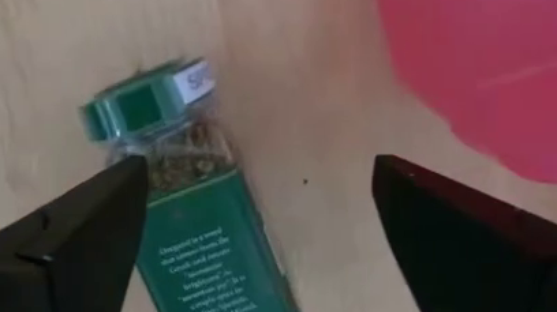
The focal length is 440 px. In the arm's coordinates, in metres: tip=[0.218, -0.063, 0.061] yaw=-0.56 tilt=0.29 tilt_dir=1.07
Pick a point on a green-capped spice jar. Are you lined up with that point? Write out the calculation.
Green-capped spice jar: at (193, 224)
Spot straight below the gripper: (246, 131)
Gap right in the image ≈ -0.019 m
Gap up in the image ≈ -0.021 m
Image right, in the arm's axes = (cos(yaw), sin(yaw)) = (cos(-0.56), sin(-0.56)) = (0.847, -0.531)
Image up, in the arm's axes = (-sin(yaw), cos(yaw)) = (0.531, 0.847)
Move = gap right · image right + gap up · image up = -0.019 · (0.847, -0.531) + (-0.021) · (0.531, 0.847) = (-0.027, -0.008) m
Target = tip + move = (0.218, -0.063) + (-0.027, -0.008) = (0.191, -0.071) m
Distance to move = √((-0.027)² + (-0.008)²) = 0.028 m
Lined up (within 0.02 m)? 0.028 ≥ 0.02, so no
